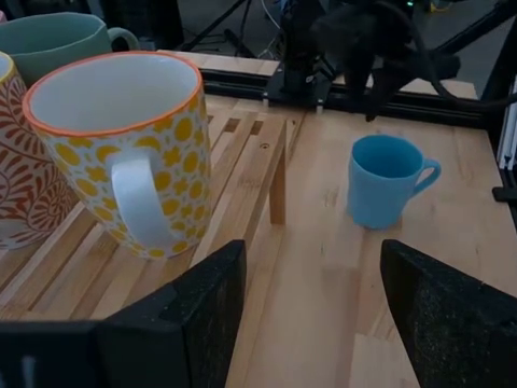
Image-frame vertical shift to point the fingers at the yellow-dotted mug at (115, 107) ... up
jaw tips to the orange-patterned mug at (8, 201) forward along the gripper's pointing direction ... 9 cm
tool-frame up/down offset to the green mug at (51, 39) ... 8 cm up
